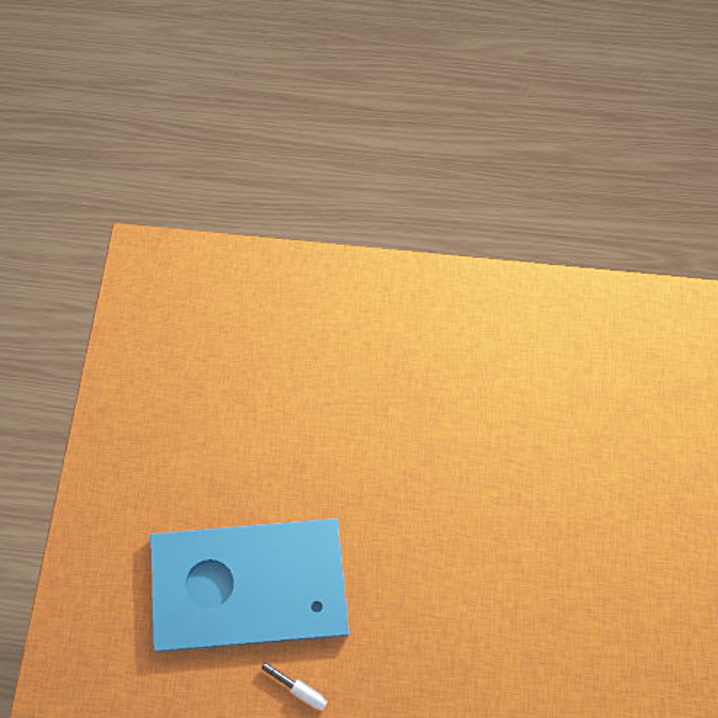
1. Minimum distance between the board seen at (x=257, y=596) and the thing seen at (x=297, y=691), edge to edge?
approx. 1.6 cm
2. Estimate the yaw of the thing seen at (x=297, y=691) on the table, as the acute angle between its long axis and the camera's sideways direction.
approx. 31°
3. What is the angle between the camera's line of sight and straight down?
approx. 23°
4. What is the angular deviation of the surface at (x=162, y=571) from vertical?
approx. 90°
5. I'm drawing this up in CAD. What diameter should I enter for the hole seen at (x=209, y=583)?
approx. 4.0 cm
